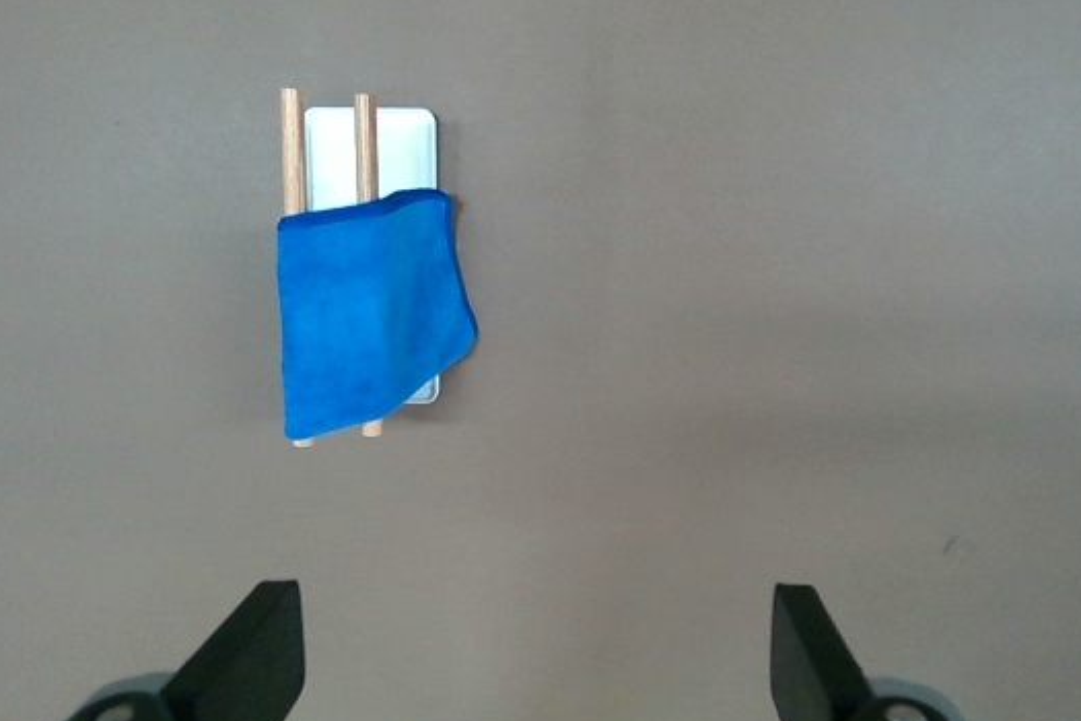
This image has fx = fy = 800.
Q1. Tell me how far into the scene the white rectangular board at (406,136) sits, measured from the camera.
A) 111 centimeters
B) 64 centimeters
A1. B

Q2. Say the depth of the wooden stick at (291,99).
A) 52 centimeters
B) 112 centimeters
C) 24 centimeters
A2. A

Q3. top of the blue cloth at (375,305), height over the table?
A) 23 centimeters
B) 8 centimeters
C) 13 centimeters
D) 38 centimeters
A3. C

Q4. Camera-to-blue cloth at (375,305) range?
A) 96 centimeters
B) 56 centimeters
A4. B

